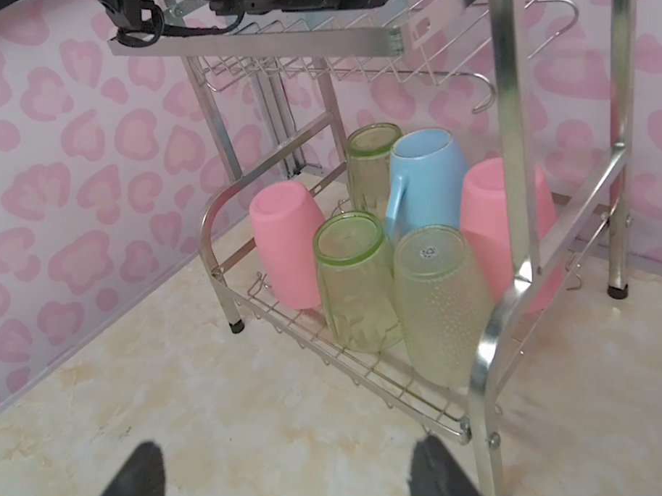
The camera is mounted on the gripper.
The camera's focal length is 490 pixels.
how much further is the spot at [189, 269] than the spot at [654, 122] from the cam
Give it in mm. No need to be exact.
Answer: Roughly 230 mm.
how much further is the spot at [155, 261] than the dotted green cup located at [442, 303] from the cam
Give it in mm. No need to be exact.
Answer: Roughly 394 mm.
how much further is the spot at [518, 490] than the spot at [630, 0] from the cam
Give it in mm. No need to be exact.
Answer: Roughly 58 mm.
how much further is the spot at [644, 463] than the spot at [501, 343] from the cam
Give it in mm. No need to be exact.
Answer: Roughly 76 mm.
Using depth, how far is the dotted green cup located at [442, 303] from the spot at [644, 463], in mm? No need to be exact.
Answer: Roughly 174 mm.
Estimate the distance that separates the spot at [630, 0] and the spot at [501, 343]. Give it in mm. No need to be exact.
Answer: Roughly 228 mm.
